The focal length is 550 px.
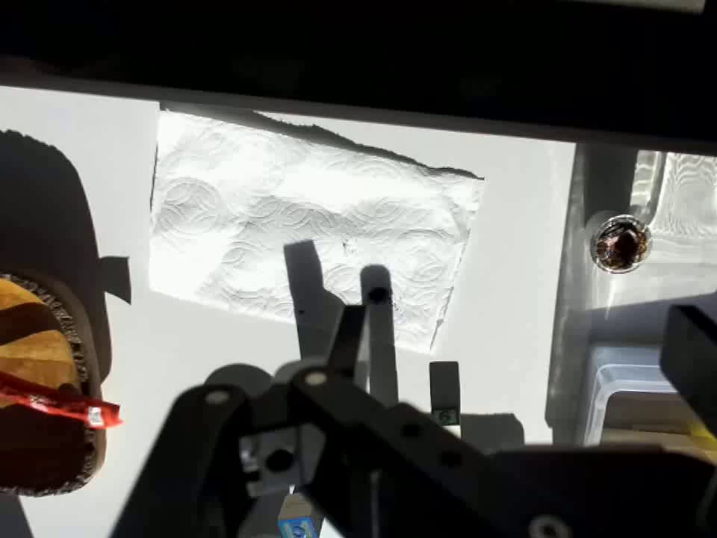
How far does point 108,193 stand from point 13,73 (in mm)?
120

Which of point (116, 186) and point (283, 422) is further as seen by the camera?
point (116, 186)

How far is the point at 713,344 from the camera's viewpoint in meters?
0.13

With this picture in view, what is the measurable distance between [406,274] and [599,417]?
219 millimetres

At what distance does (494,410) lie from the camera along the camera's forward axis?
549 mm

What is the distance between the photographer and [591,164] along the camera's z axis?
1.484 ft

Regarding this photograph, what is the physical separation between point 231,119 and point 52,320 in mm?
267

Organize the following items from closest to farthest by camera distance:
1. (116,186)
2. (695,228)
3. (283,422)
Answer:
1. (283,422)
2. (695,228)
3. (116,186)

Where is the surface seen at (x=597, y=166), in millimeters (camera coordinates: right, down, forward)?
(204, -88, 452)

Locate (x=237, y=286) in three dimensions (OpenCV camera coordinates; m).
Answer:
(-0.114, 0.017, 0.536)

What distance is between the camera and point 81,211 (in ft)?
1.74

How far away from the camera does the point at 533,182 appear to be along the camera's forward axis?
1.525ft

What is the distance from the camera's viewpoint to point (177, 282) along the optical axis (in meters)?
0.54

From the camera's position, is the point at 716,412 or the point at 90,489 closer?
the point at 716,412

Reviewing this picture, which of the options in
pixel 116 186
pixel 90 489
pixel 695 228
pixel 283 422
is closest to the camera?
pixel 283 422

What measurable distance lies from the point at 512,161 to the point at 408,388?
0.806 feet

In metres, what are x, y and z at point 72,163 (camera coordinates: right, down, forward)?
(-0.253, -0.094, 0.515)

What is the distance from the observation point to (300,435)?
4.51 inches

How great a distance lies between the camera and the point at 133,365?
0.58m

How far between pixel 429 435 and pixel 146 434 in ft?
1.95

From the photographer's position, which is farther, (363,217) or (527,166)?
(363,217)

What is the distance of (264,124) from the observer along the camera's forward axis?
0.48 metres

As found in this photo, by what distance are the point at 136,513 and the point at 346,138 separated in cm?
41.8
